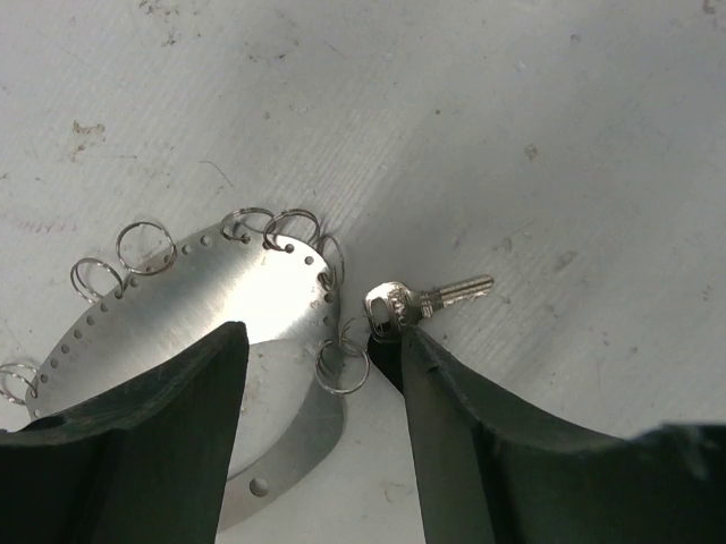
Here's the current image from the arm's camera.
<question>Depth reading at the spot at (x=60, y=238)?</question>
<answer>21.6 centimetres.</answer>
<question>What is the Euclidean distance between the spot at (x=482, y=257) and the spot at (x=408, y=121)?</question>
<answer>6.2 centimetres.</answer>
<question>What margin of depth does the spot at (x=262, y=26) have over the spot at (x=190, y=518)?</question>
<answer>10.3 centimetres.</answer>
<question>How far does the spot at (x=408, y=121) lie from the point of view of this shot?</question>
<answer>19.6 centimetres.</answer>
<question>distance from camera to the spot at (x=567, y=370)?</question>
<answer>20.3 centimetres.</answer>
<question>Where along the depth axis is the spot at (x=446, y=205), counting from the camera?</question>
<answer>19.9 centimetres.</answer>
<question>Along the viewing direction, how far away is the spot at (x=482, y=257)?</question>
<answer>20.0 centimetres.</answer>
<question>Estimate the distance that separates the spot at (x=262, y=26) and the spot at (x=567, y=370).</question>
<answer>18.6 centimetres.</answer>
